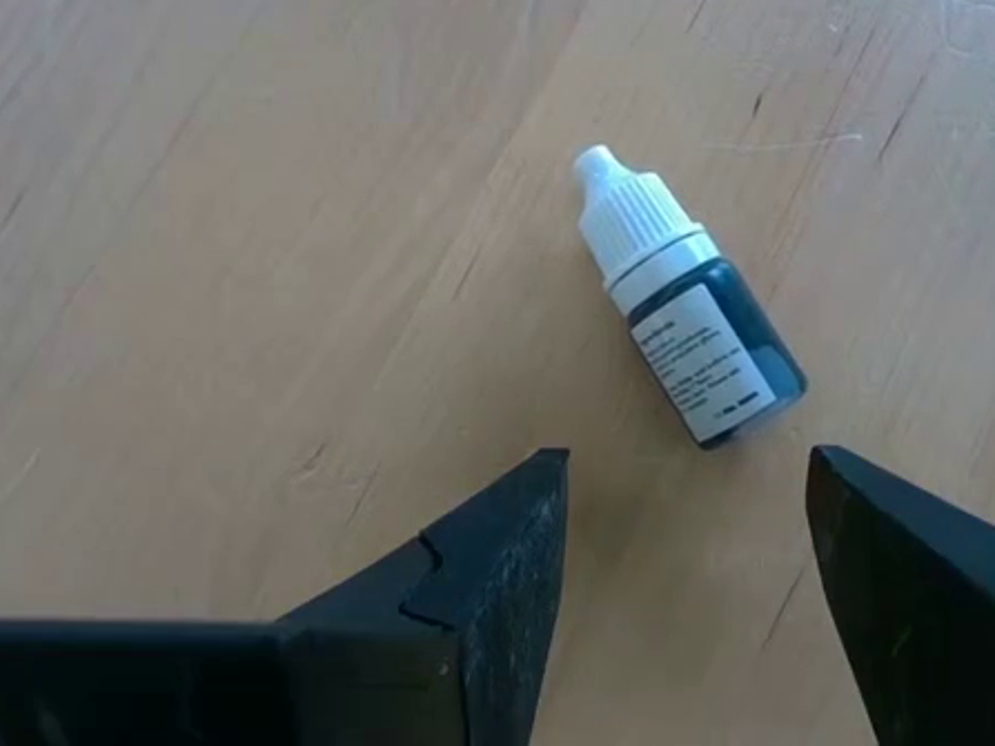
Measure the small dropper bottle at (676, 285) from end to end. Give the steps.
Real size ≈ 5.2 cm
Edges: (594, 148), (756, 419)
Size in pixels = √((756 − 594)² + (419 − 148)²) = 316 px
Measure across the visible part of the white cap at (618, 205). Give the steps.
Real size ≈ 1.5 cm
Edges: (581, 228), (661, 181)
Size in pixels = √((661 − 581)² + (228 − 181)²) = 93 px
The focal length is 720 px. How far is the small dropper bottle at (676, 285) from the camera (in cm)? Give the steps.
Depth = focal length × real size / size in pixels = 720 × 5.2 / 316 = 11.8 cm
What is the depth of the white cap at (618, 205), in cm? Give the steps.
Depth = focal length × real size / size in pixels = 720 × 1.5 / 93 = 11.6 cm
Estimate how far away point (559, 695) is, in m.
0.11
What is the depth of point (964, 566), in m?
0.07
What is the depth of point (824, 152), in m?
0.14
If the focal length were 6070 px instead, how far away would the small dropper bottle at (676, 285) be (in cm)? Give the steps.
Depth = focal length × real size / size in pixels = 6070 × 5.2 / 316 = 99.9 cm
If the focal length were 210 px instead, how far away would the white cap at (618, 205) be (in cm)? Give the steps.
Depth = focal length × real size / size in pixels = 210 × 1.5 / 93 = 3.4 cm
